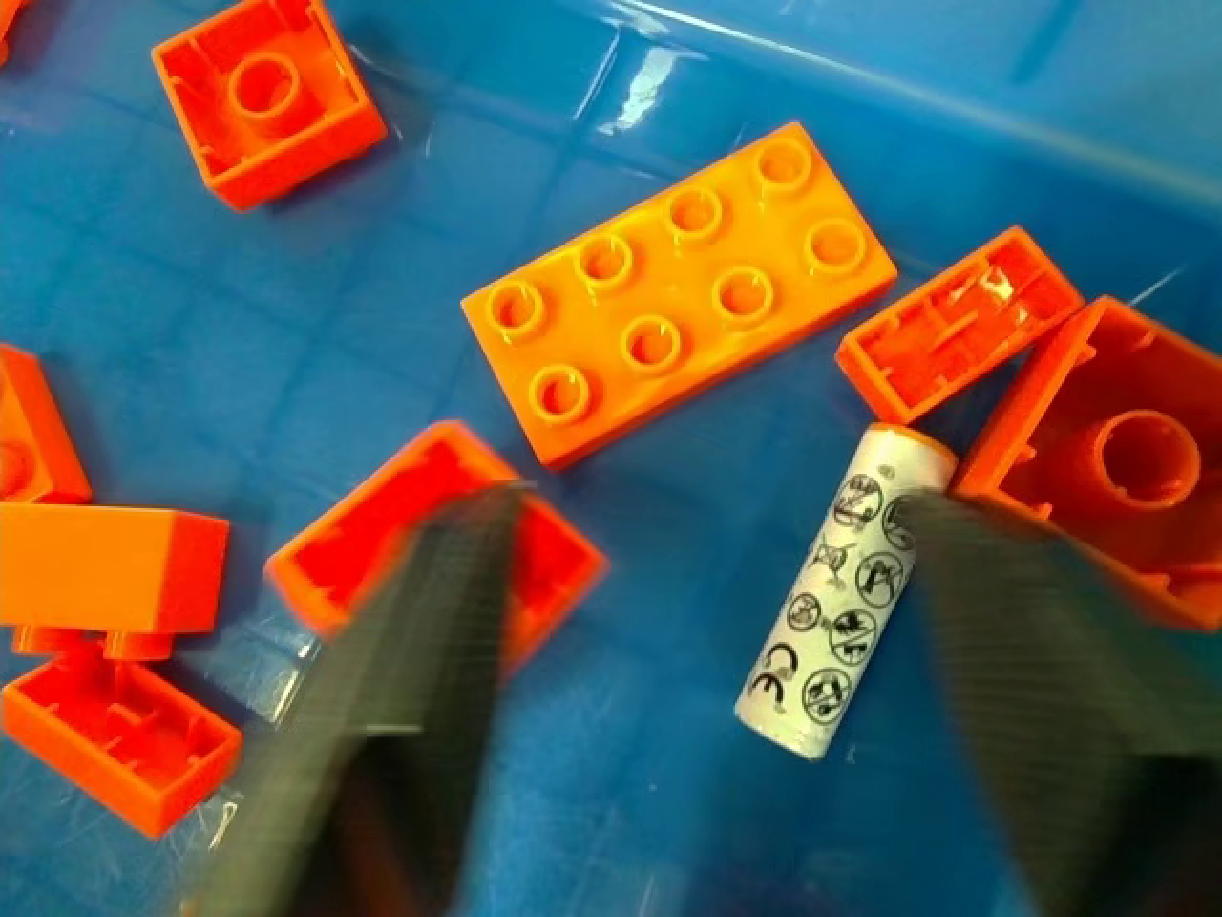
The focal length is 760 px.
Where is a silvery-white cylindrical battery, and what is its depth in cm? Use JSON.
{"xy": [854, 574], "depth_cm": 11.1}
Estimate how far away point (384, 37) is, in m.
0.15
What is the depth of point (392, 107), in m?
0.14
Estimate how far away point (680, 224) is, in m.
0.12
